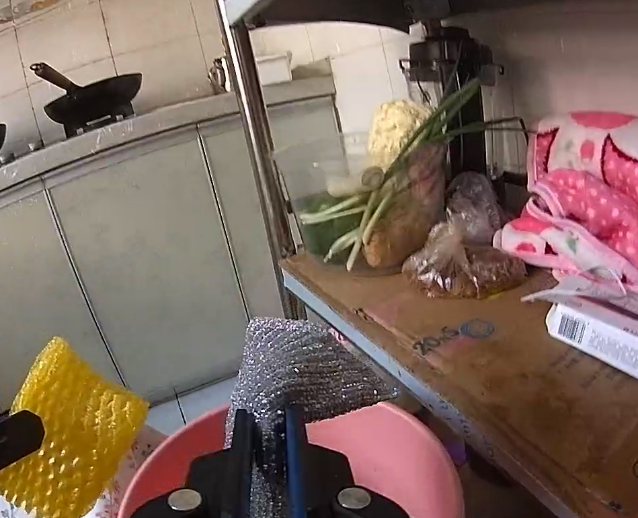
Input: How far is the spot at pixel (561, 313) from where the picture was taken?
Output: roughly 30.8 cm
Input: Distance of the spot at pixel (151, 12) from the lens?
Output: roughly 126.0 cm
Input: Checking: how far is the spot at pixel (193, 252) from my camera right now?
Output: roughly 101.3 cm
